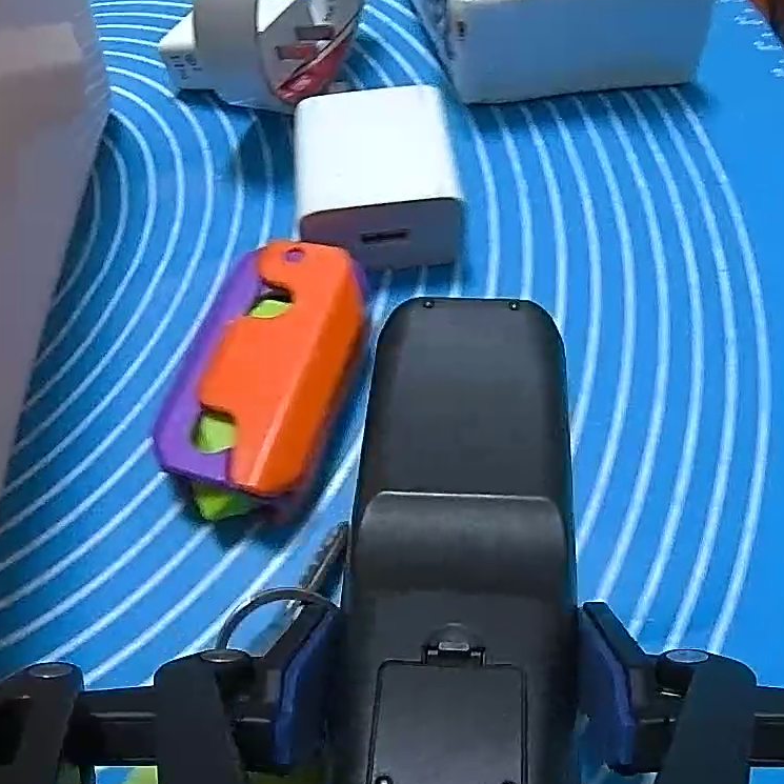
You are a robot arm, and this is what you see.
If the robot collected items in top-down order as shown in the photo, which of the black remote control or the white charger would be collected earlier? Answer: The white charger
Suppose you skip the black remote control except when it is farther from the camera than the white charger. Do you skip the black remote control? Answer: Yes
